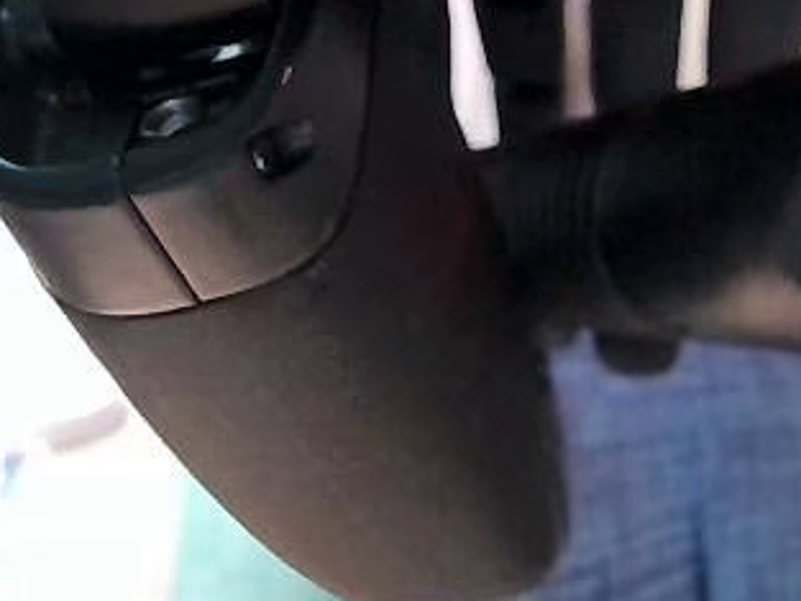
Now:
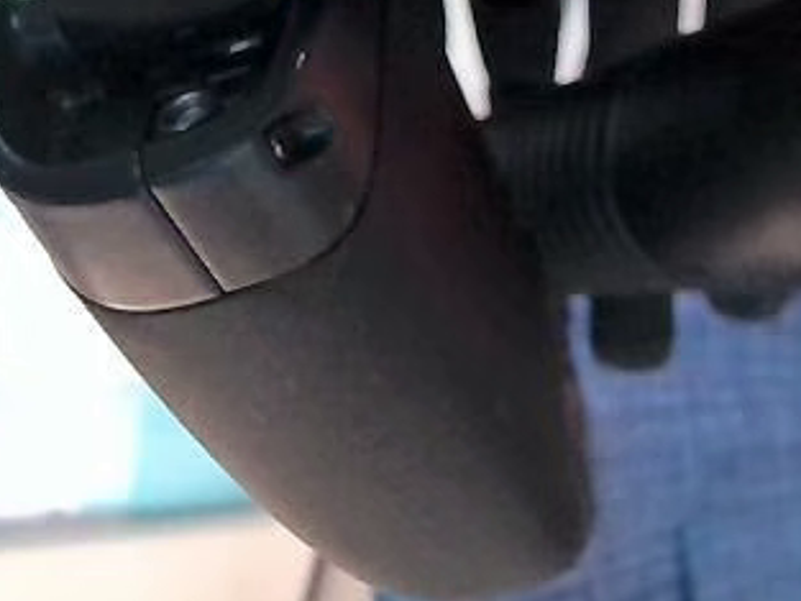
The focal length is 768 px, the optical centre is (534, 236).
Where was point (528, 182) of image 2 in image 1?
moved
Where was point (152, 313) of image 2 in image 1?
on the gripper
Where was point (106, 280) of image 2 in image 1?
on the gripper
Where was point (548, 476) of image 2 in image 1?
on the gripper
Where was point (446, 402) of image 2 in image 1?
on the gripper
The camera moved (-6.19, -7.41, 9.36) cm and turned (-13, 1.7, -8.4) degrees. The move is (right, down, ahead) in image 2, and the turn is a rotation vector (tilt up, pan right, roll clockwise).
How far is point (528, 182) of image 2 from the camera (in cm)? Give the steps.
In image 1: it moved, so can't triangulate
Depth by eye ≈ 10.1 cm
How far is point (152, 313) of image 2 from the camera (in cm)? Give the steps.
In image 1: it moves with the camera, so can't triangulate
Depth by eye ≈ 6.4 cm
